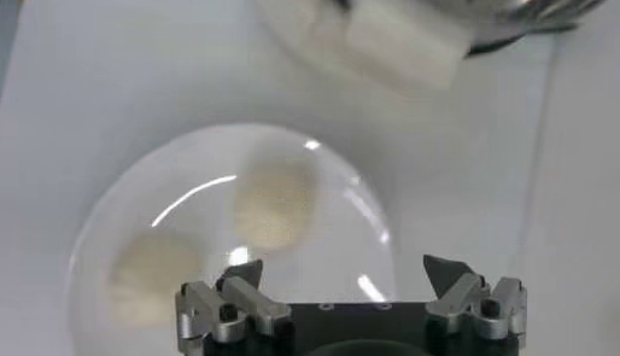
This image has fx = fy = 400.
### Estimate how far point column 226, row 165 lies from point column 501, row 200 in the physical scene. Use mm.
approx. 348 mm

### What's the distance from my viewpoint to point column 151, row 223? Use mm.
approx. 368 mm

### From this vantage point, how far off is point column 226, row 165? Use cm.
approx. 38.4 cm

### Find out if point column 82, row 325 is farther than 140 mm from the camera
yes

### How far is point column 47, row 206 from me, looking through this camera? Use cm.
approx. 35.4 cm

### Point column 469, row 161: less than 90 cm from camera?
yes

